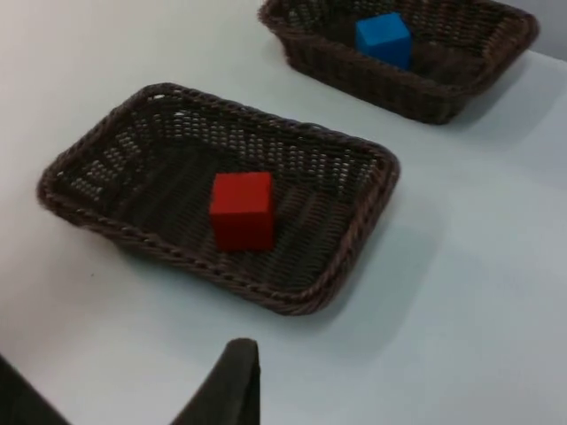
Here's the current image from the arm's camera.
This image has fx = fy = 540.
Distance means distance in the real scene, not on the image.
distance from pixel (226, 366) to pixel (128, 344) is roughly 14 inches
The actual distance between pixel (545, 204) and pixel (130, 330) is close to 16 inches.
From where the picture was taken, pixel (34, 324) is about 18 inches away.
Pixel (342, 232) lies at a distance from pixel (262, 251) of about 3 inches.
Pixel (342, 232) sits 19 inches from the camera.
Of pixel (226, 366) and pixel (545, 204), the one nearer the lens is pixel (226, 366).
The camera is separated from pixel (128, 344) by 17 inches.
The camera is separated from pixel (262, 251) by 19 inches.
